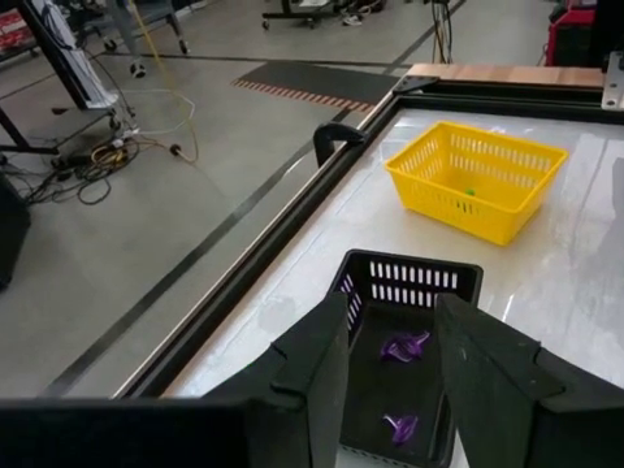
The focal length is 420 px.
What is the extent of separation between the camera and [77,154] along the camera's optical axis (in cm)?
286.4

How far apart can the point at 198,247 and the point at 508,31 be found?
8.779ft

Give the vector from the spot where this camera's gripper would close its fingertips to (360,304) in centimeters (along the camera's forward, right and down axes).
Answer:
(25.6, 2.2, 4.2)

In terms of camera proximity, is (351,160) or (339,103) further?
(339,103)

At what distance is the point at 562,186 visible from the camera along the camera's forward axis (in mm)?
434

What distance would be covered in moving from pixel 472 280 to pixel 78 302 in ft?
6.18

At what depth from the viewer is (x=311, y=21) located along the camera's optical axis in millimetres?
4178

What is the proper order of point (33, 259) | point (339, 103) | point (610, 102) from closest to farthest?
1. point (610, 102)
2. point (33, 259)
3. point (339, 103)

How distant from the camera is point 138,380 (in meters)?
0.36

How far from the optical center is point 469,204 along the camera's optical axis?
380 millimetres

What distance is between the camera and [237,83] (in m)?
3.34

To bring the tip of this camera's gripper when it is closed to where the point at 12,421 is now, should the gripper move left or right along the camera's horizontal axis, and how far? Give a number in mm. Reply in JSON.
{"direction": "left", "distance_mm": 46}

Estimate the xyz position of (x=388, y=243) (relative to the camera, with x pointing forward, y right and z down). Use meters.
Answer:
(0.432, 0.079, 0.010)

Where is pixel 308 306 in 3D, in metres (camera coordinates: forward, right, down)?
(0.394, -0.002, 0.067)

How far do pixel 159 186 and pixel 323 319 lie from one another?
8.185 ft

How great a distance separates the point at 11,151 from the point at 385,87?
2519 mm

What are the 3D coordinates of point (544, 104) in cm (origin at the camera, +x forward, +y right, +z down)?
(54.0, 31.4, -17.5)

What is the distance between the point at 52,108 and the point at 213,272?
8.352 ft

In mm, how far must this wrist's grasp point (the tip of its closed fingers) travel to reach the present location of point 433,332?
248

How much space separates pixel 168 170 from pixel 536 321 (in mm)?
2463

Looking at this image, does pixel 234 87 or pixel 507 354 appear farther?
pixel 234 87

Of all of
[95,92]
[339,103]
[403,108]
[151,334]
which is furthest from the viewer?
[95,92]

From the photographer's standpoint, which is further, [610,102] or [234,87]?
[234,87]

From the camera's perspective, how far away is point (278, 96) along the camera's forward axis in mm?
2979

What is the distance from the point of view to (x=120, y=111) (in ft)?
10.52

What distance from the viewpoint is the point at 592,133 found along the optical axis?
0.49 m

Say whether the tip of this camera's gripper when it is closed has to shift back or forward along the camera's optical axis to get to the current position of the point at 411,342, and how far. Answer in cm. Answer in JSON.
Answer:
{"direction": "forward", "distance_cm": 22.4}
